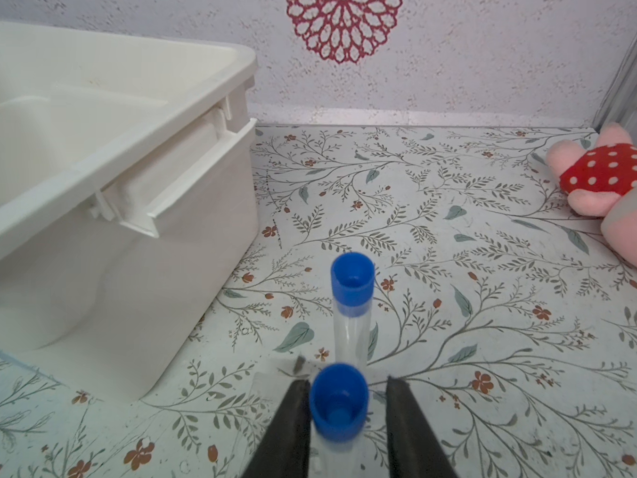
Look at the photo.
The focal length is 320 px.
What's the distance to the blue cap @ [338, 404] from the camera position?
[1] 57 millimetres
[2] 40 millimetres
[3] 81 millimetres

[3] 81 millimetres

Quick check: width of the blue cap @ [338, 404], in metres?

0.015 metres.

